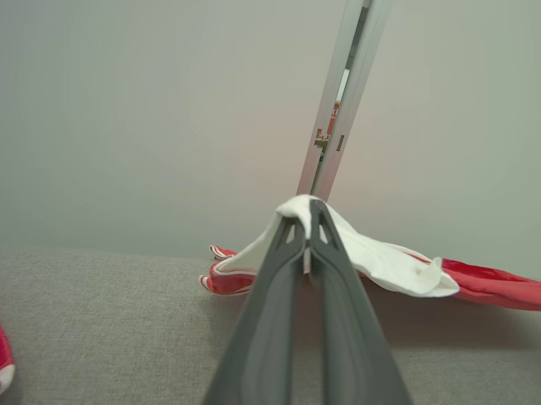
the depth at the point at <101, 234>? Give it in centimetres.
58.5 centimetres
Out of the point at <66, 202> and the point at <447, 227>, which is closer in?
the point at <66, 202>
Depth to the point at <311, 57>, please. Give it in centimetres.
48.8 centimetres
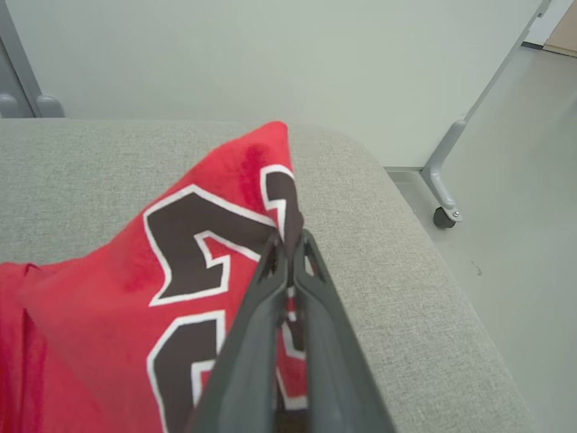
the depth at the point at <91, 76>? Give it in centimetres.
52.4 centimetres
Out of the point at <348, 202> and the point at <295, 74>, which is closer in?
the point at <348, 202>
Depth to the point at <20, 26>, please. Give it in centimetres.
44.2 centimetres
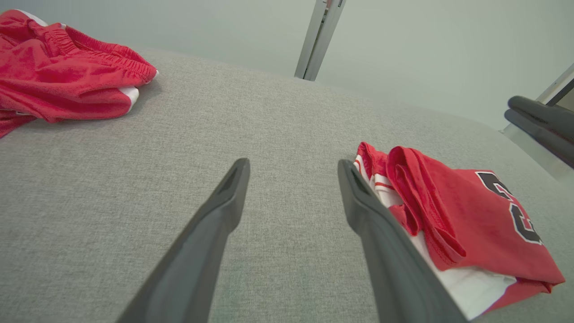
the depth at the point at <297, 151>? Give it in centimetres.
25.4 centimetres
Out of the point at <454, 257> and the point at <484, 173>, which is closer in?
the point at <454, 257>
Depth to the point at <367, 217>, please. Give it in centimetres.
7.4 centimetres
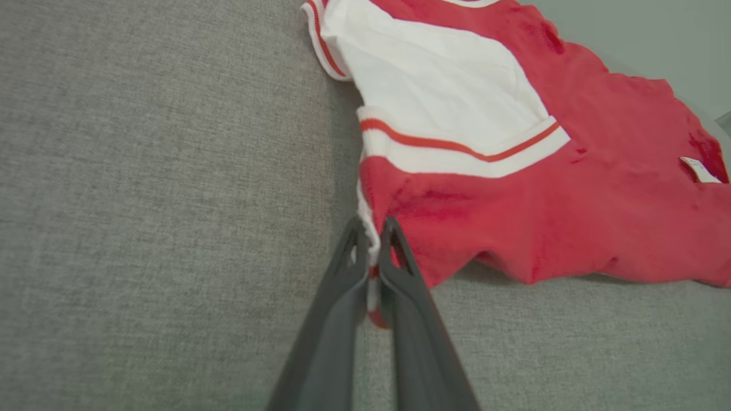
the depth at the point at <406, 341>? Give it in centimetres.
6.7 centimetres
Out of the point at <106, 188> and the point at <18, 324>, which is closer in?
the point at <18, 324>
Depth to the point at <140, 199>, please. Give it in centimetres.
11.0 centimetres
